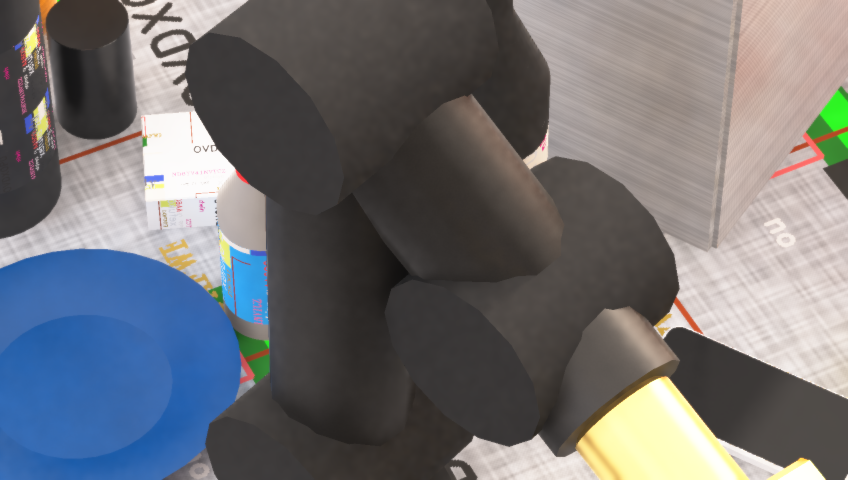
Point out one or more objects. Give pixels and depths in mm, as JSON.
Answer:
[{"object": "cylinder", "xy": [91, 67], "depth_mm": 1964}]

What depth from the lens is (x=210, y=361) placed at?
6.161ft

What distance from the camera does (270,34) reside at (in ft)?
4.757

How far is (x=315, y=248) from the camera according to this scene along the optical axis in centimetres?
155.5

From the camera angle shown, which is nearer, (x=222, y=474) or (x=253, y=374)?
(x=222, y=474)

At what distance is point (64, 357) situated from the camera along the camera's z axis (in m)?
1.891

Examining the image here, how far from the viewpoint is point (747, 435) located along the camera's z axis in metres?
1.848

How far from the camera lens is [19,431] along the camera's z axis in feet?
6.084

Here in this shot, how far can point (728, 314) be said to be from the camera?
75.54 inches

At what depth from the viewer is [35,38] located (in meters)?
1.869

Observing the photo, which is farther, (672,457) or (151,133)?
(151,133)

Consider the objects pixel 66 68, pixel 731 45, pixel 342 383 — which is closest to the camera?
pixel 342 383

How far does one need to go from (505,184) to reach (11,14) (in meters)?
0.422

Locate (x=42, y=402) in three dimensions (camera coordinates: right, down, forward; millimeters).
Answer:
(-224, 95, 1869)

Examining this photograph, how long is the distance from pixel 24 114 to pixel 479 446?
335 mm

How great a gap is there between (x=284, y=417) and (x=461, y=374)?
135mm

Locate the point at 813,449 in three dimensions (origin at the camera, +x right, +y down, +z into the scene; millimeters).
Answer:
(225, 121, 1841)

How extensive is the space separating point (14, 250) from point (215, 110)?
47.8 centimetres
